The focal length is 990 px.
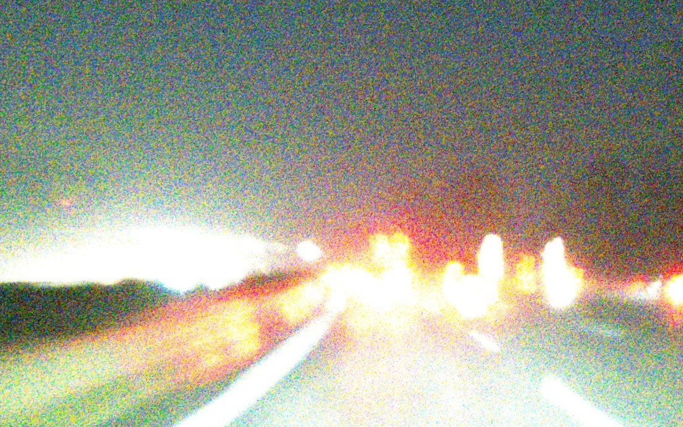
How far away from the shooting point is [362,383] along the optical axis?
13121 mm

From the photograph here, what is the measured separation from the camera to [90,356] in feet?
34.2

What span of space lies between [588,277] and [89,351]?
202 ft

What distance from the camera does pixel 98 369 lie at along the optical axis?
1047cm

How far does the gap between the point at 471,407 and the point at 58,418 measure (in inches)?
167

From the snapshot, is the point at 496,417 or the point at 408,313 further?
the point at 408,313

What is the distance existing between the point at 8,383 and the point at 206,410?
2747 millimetres

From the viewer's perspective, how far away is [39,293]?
12891 millimetres

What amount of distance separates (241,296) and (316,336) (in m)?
2.00

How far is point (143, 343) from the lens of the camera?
12.3 meters

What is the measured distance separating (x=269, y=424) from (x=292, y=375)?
4.40 m

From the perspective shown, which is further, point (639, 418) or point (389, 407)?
point (389, 407)

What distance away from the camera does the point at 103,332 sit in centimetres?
1155

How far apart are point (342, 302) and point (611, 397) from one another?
21386 millimetres

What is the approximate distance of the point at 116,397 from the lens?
35.8 feet

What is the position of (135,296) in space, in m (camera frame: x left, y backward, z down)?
(3.39, -16.63, 1.32)

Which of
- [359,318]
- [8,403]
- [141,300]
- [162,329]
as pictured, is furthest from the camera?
[359,318]

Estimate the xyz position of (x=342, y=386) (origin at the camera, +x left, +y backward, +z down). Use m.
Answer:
(-0.02, -13.01, 2.17)

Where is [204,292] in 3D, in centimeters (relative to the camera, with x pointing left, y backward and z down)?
(286, -2116, 159)

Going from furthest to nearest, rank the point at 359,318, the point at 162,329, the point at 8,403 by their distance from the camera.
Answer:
the point at 359,318 > the point at 162,329 > the point at 8,403

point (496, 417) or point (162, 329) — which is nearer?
point (496, 417)

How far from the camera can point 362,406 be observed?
10768 millimetres

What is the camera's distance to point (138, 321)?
1341cm
